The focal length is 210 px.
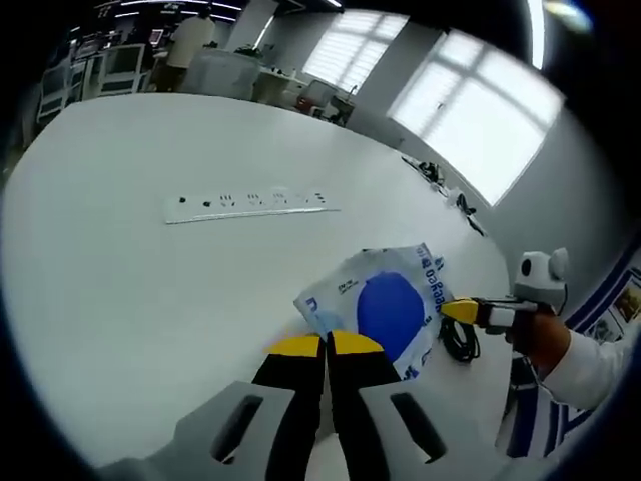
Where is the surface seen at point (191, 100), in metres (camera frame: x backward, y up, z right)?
(-0.446, 0.424, -0.414)

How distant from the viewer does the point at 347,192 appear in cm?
44.8

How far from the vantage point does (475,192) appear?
1785 mm

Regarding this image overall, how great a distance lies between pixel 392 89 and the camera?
7.156 feet

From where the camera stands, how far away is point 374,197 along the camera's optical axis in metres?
0.506

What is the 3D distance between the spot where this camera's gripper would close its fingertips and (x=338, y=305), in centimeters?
1.7

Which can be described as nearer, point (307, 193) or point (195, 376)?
point (195, 376)

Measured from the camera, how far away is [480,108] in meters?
1.511

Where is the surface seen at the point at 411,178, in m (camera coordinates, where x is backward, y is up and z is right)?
(-0.930, 0.286, 0.407)

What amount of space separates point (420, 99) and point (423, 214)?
227.6 centimetres

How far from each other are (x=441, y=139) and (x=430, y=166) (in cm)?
98.6

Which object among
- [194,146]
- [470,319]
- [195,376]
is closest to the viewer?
[195,376]

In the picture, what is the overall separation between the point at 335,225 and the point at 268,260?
0.461ft

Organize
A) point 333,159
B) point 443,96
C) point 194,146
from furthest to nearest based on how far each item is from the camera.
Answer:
1. point 443,96
2. point 333,159
3. point 194,146

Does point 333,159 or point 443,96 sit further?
point 443,96

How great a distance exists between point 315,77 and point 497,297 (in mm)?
4119

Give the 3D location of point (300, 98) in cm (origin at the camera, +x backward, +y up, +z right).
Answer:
(-241.9, 190.8, -34.8)

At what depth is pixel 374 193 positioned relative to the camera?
52.6 centimetres

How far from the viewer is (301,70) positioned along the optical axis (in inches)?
128.15

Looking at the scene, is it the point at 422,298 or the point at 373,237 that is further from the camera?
the point at 373,237

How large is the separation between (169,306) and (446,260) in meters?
0.566

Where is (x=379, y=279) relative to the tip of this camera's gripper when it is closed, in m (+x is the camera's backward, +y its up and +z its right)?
(-0.050, 0.016, 0.047)

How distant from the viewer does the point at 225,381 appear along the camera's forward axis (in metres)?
0.124

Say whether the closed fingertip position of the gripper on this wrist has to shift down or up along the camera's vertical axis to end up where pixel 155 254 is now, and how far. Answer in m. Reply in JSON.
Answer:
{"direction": "up", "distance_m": 0.035}

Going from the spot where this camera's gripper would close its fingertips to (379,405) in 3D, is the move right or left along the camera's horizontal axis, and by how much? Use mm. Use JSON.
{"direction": "right", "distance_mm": 19}

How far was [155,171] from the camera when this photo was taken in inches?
8.66

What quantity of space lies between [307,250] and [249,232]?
0.078 m
